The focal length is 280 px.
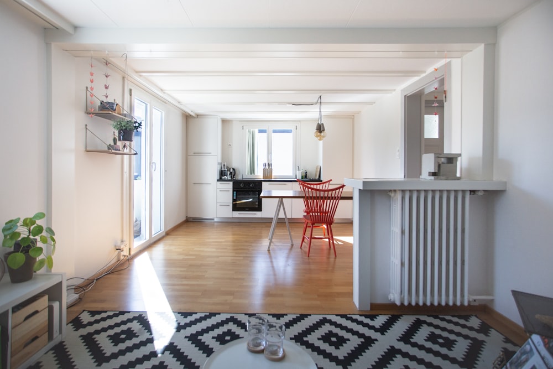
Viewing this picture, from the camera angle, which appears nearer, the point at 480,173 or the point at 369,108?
the point at 480,173

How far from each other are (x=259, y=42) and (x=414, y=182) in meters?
1.69

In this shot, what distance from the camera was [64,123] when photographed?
2418 millimetres

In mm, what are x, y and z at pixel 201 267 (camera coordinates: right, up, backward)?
(-886, -981, -3287)

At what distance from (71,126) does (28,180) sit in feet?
2.10

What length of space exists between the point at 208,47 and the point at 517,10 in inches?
93.1

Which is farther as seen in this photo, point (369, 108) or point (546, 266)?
point (369, 108)

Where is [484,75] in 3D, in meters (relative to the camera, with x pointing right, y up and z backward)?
(1.69, 0.89, -2.26)

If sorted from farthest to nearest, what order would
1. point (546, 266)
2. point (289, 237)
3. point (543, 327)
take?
point (289, 237), point (546, 266), point (543, 327)

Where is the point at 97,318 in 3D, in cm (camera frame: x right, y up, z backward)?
(-139, -104, -215)

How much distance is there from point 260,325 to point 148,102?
3875 mm

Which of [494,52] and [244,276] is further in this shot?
[244,276]

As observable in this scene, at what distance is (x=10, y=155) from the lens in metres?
1.94

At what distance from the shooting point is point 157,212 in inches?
184

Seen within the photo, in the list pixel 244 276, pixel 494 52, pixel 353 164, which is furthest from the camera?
pixel 353 164

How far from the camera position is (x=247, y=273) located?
3.10 meters

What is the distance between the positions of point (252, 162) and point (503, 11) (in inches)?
203

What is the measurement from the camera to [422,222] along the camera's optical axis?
2.17 meters

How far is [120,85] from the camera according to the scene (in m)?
3.38

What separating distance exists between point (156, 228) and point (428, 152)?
4.91m

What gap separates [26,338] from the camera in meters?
1.62

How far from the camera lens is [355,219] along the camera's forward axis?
2.42 metres

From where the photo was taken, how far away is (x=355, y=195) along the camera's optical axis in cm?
243
